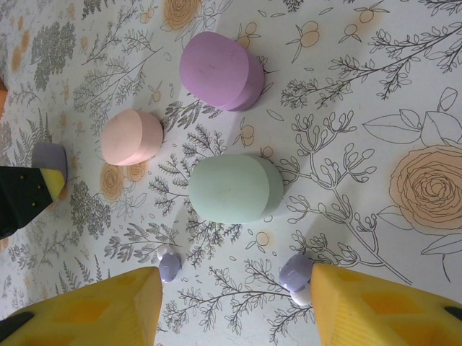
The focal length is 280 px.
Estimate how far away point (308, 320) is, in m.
0.16
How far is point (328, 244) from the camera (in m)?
0.15
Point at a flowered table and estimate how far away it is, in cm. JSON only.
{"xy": [376, 86], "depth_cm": 14.2}
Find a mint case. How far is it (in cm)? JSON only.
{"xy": [234, 189], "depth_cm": 15.8}
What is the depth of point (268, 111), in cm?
17.7
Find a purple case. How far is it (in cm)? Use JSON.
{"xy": [220, 71], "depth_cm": 16.6}
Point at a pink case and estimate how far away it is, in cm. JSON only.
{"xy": [132, 137], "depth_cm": 21.6}
